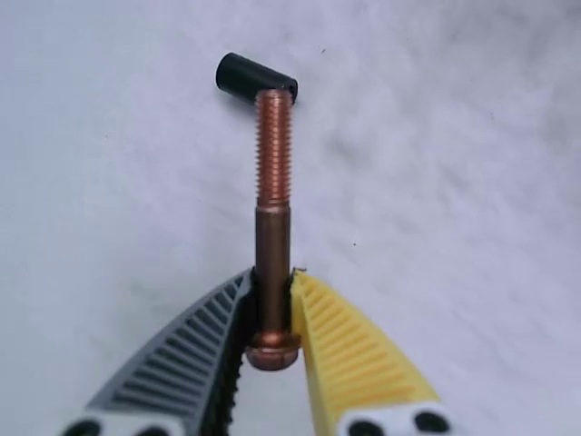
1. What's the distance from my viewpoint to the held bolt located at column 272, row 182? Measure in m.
0.115 m.
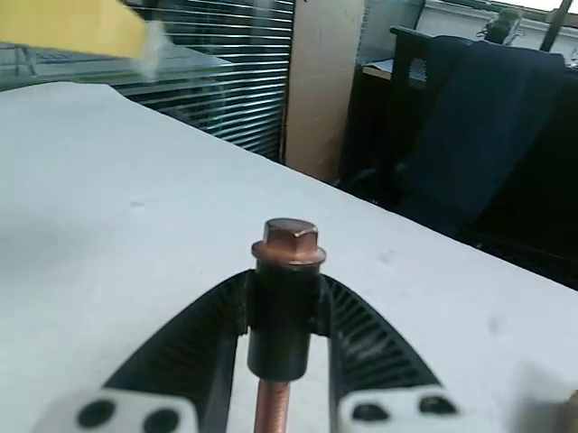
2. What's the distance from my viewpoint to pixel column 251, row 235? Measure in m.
0.383 m.
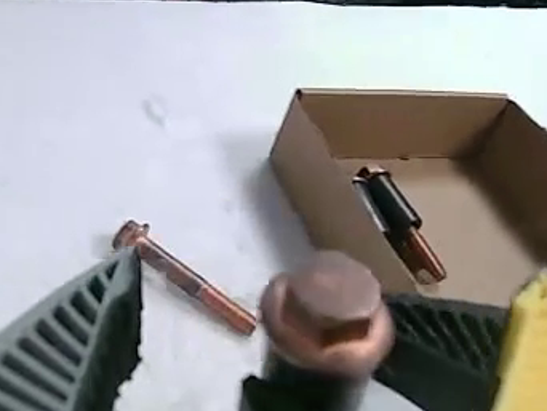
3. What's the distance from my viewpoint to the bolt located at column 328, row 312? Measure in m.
0.120 m.
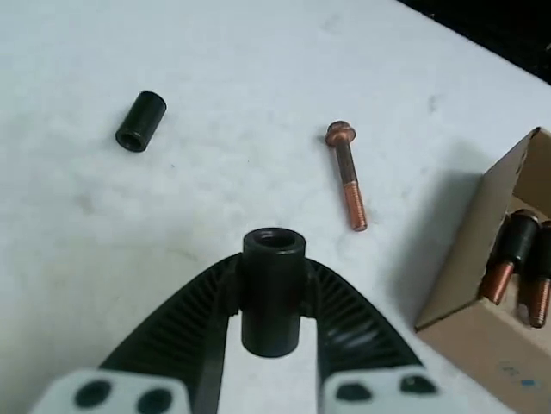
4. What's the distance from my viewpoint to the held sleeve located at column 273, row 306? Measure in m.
0.118 m.
